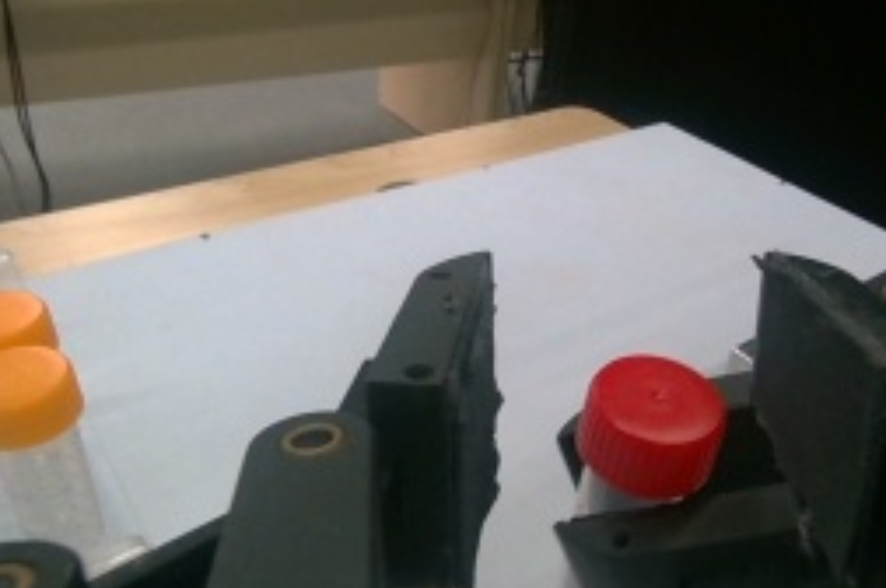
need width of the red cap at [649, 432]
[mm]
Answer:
Approx. 20 millimetres.
